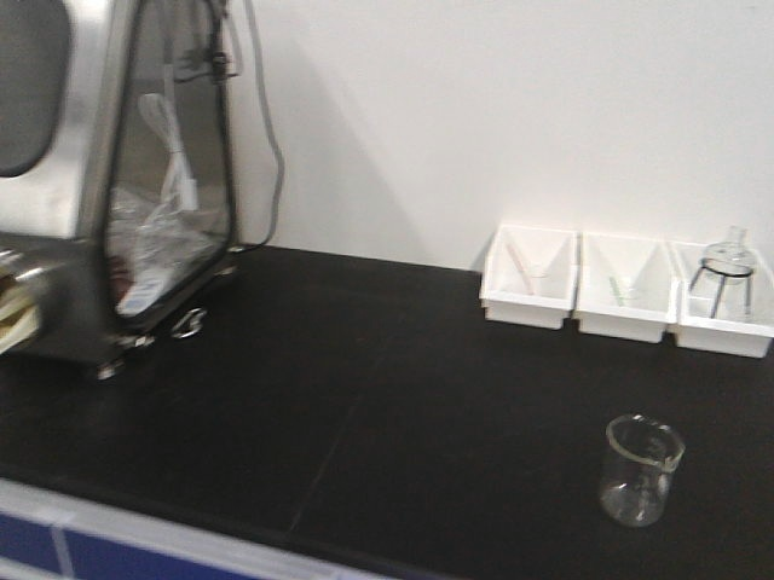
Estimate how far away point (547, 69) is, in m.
1.094
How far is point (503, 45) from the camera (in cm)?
109.1
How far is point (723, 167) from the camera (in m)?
1.069
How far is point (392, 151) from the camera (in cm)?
122.5
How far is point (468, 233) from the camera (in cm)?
124.8
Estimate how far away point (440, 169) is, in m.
1.212
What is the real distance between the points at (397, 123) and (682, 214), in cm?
57.5
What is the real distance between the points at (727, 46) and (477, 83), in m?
0.417
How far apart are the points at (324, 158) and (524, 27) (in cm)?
47.2
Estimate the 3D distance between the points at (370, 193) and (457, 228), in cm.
20.2
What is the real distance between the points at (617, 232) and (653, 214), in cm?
7.3
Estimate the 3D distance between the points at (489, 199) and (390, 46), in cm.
35.5
